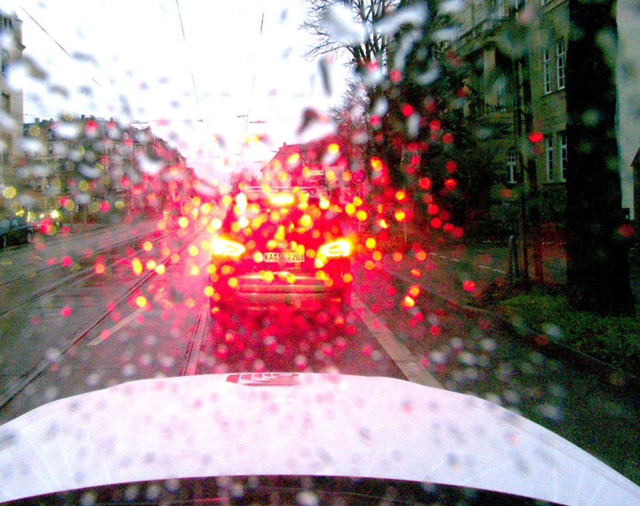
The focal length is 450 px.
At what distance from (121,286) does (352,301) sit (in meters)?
5.10

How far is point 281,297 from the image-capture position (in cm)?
527

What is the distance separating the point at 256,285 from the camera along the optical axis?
205 inches

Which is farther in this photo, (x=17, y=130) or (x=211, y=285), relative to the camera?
(x=17, y=130)

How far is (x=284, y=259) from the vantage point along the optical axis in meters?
5.24

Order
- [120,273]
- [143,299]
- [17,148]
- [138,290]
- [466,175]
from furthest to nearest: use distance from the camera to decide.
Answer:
[17,148]
[466,175]
[120,273]
[138,290]
[143,299]

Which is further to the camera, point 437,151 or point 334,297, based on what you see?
point 437,151

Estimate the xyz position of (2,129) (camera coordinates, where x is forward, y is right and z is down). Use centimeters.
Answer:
(3064, -2456, -929)

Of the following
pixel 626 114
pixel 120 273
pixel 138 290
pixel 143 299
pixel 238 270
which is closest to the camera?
pixel 238 270

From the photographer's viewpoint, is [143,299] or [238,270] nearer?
[238,270]

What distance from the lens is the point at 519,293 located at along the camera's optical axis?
702 cm

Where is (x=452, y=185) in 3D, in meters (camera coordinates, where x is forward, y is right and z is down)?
(16.99, 4.67, -2.50)

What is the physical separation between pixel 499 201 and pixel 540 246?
16.5 meters

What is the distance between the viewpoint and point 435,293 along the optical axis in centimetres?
843

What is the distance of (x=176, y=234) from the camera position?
149 feet

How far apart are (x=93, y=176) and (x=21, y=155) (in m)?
18.5

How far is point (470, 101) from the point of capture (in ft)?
79.7

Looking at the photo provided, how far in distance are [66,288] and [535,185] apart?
8252 millimetres

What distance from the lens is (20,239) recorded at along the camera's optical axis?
19.3 m

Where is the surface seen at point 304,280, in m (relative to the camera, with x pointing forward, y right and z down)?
(5.33, -0.21, 0.31)

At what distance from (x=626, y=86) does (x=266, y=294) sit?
19216mm

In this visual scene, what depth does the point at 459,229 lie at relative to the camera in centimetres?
1749

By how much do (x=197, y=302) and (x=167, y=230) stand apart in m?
42.8
